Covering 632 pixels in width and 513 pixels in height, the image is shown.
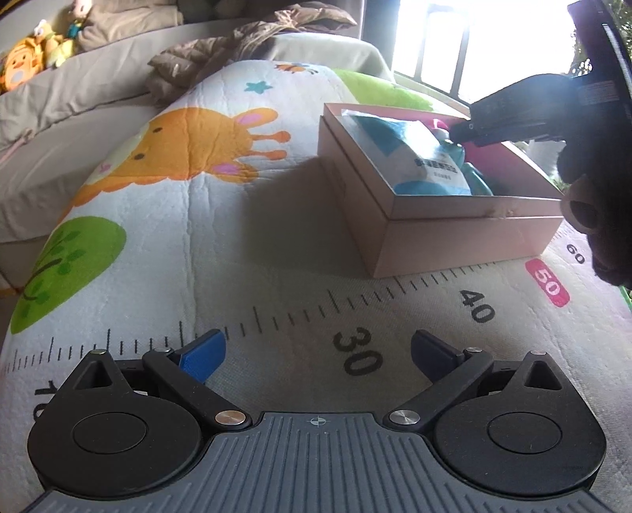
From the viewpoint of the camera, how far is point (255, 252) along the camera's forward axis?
220mm

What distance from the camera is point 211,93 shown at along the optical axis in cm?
40.3

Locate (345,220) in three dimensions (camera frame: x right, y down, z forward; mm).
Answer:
(25, -34, 251)

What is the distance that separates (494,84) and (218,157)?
2812 mm

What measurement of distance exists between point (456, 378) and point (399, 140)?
0.188 m

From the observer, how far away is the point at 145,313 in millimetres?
170

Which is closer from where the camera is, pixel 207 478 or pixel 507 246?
pixel 207 478

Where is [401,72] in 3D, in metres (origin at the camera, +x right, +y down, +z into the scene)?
(1.051, -2.352, 3.045)

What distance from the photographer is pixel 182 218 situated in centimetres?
24.3

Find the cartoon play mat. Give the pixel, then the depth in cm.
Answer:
(190, 221), 24.3 cm

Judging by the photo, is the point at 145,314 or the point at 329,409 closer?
the point at 329,409

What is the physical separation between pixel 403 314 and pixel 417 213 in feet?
0.218

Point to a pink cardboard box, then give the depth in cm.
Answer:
(474, 207), 17.3 cm

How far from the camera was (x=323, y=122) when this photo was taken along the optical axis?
29.4cm

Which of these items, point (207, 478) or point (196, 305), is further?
point (196, 305)

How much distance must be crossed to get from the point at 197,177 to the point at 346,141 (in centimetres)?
16.7

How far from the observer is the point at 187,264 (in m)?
0.206

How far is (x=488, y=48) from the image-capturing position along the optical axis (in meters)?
1.838

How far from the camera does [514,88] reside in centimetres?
13.1
